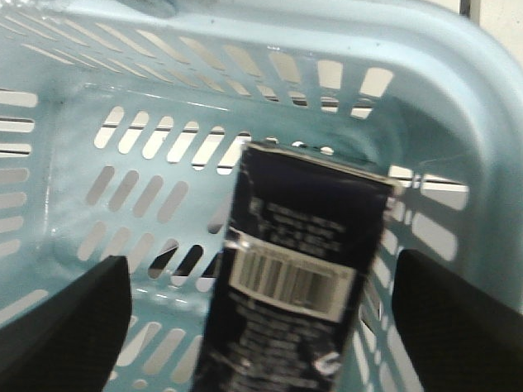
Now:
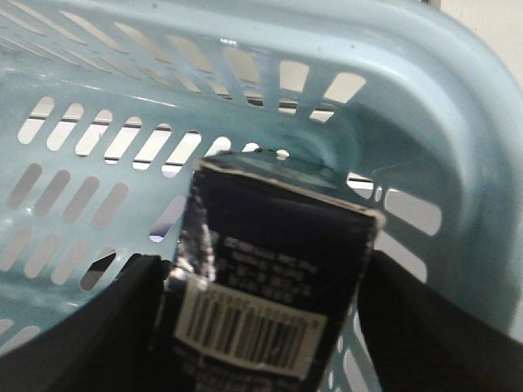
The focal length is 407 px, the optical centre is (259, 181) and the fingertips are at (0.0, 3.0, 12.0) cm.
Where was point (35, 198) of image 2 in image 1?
[109, 196]
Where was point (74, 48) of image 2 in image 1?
[144, 61]
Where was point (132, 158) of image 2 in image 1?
[191, 159]
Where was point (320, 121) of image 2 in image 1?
[360, 117]
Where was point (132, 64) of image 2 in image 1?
[192, 73]
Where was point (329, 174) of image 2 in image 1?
[372, 167]
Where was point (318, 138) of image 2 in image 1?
[360, 134]
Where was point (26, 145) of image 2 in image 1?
[100, 150]
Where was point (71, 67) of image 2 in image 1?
[138, 79]
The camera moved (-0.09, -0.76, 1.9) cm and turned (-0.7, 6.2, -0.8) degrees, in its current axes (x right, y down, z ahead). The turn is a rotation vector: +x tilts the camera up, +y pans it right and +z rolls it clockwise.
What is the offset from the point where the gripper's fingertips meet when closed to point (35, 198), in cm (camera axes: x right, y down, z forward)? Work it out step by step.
In image 1: (109, 196)
Lens distortion: small, but the point shifts too little to triangulate reliably
Depth by eye ≈ 24.9 cm
Right of the camera ≈ -13.5 cm
Down from the camera ≈ 1.0 cm
From the fingertips = (right, down, depth) − fingertips = (-13.5, 1.0, 24.9) − (0.0, 3.0, 12.0) = (-13.5, -2.0, 12.9) cm
Is that point where the fingertips would close? no
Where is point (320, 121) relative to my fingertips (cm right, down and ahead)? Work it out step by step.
In image 1: (360, 117)
Lens distortion: small, but the point shifts too little to triangulate reliably
Depth by eye ≈ 19.8 cm
Right of the camera = (x − centre x) × depth ÷ focal length = (320 − 259) × 19.8 ÷ 407 = 3.0 cm
Down from the camera = (y − centre y) × depth ÷ focal length = (121 − 181) × 19.8 ÷ 407 = -2.9 cm
From the fingertips = (right, down, depth) − fingertips = (3.0, -2.9, 19.8) − (0.0, 3.0, 12.0) = (3.0, -5.9, 7.8) cm
Is that point where the fingertips would close? no
